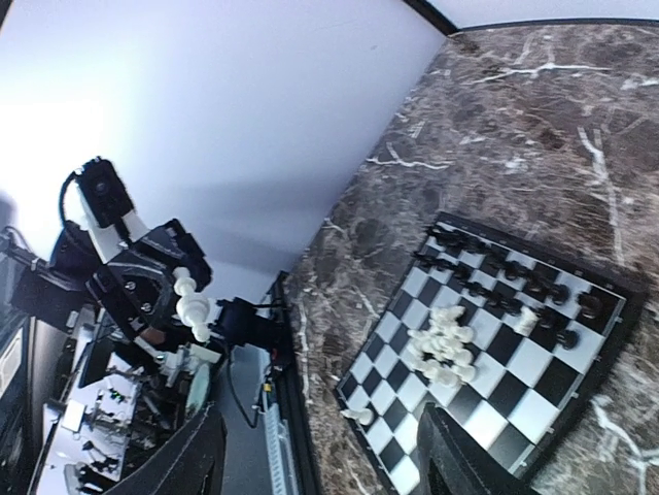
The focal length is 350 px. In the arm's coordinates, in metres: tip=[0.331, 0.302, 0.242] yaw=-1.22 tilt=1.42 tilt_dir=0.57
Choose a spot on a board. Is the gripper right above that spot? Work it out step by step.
Board: pixel (529, 392)
Spot straight below the gripper: (579, 455)
Offset right in the image ≈ -0.017 m
Offset up in the image ≈ 0.063 m
Image right, in the arm's axes = (cos(yaw), sin(yaw)) = (cos(-1.22), sin(-1.22)) = (0.344, -0.939)
Image up, in the arm's axes = (-sin(yaw), cos(yaw)) = (0.939, 0.344)
Move = offset right × image right + offset up × image up = -0.017 × (0.344, -0.939) + 0.063 × (0.939, 0.344) = (0.053, 0.038) m
Goal = tip + move = (0.331, 0.302) + (0.053, 0.038) = (0.384, 0.340) m
Distance to move = √(0.053² + 0.038²) = 0.065 m
Lined up (within 0.02 m)? 0.065 ≥ 0.02, so no
